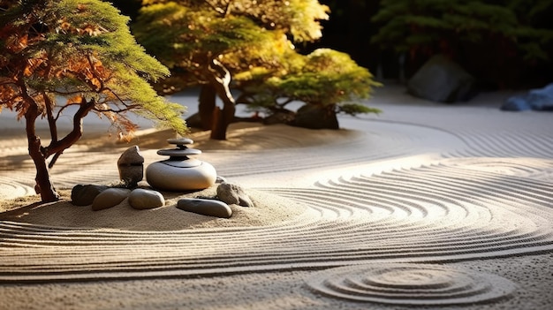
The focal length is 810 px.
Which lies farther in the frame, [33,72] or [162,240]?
[33,72]

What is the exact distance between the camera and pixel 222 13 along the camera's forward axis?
1094 cm

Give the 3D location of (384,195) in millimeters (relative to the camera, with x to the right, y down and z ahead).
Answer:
(938, 352, 6996)

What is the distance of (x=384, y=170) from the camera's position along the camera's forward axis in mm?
8664

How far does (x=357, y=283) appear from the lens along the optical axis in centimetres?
411

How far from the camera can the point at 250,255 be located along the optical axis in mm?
4664

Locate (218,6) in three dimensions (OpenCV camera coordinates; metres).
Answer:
(-0.79, -2.01, 10.95)

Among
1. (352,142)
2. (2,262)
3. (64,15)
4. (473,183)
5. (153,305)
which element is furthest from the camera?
(352,142)

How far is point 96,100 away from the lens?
6301 mm

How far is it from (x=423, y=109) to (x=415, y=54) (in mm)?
3322

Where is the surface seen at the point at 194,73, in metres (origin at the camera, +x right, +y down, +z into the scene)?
(-1.14, -1.13, 11.22)

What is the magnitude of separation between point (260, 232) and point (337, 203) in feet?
4.67

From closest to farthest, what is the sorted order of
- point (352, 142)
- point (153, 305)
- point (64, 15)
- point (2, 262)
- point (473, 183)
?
point (153, 305) < point (2, 262) < point (64, 15) < point (473, 183) < point (352, 142)

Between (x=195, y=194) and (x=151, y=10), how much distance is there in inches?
207

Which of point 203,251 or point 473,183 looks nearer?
point 203,251

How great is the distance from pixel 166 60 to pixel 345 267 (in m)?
6.31

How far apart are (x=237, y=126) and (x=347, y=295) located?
27.1 feet

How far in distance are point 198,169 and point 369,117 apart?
869 centimetres

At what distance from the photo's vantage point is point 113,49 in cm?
576

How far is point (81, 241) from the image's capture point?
5.04 m

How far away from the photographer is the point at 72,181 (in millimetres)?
7758

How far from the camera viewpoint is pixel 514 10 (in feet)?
58.5

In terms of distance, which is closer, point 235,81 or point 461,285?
point 461,285
